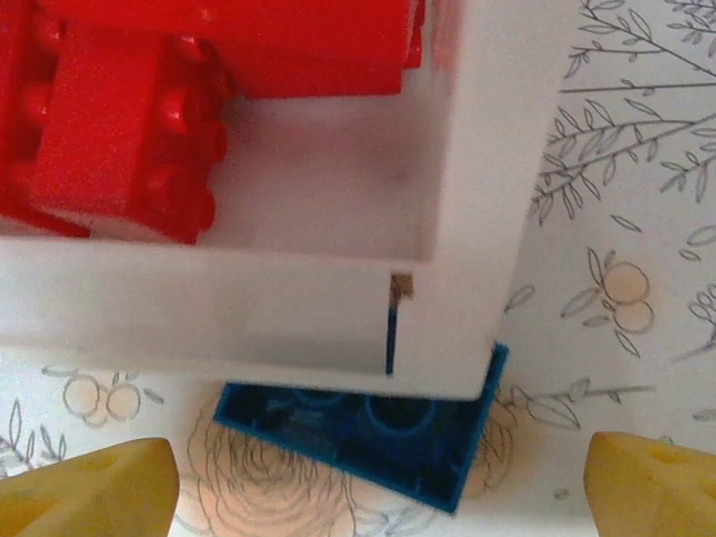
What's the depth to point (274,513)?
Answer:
0.113 m
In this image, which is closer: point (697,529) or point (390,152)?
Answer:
Point (697,529)
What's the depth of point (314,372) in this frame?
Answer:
0.086 m
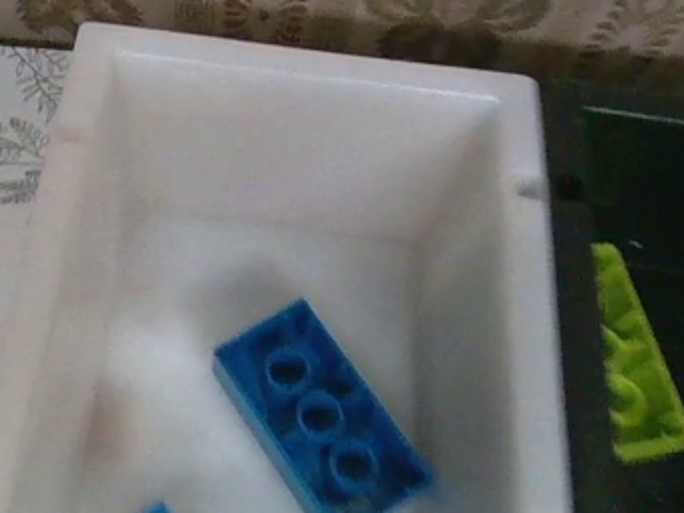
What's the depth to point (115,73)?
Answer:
0.195 m
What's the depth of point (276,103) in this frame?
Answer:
0.209 m
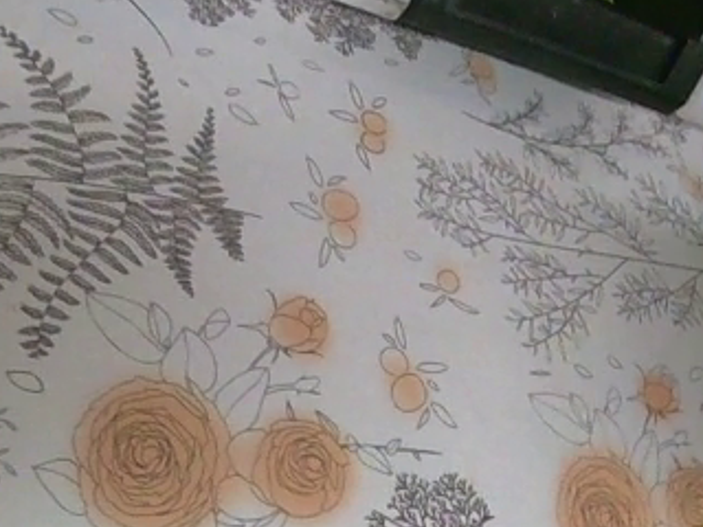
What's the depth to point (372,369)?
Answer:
0.252 m
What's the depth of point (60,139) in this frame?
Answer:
0.229 m
